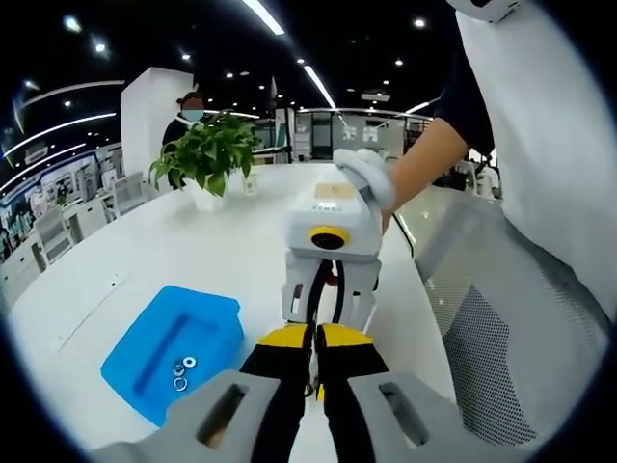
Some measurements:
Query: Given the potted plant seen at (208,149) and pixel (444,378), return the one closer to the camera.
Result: pixel (444,378)
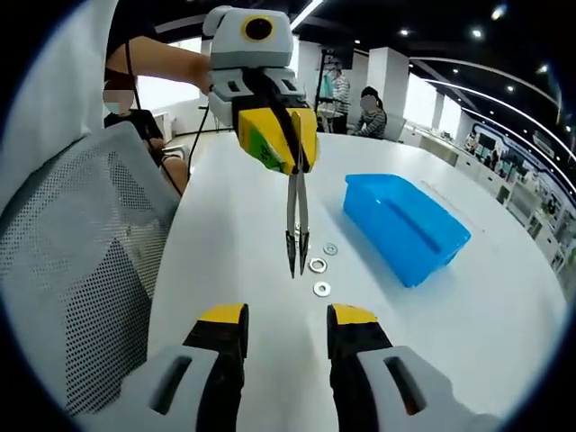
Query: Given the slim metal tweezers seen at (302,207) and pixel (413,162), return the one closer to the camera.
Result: slim metal tweezers seen at (302,207)
